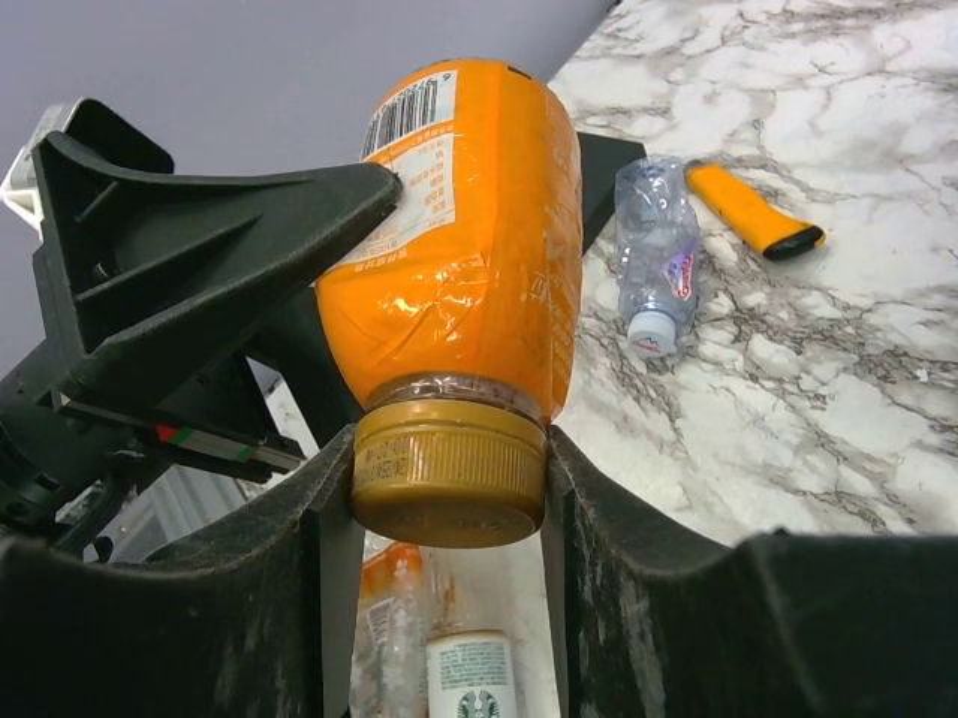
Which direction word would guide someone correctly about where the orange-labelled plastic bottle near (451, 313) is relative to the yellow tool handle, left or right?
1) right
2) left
2) left

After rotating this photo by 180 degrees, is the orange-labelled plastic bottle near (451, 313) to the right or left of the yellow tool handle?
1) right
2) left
1) right

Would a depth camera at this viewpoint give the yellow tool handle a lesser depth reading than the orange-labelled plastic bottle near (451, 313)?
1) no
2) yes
1) no

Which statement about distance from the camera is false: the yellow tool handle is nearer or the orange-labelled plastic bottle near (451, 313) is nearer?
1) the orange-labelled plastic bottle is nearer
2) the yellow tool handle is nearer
2) the yellow tool handle is nearer

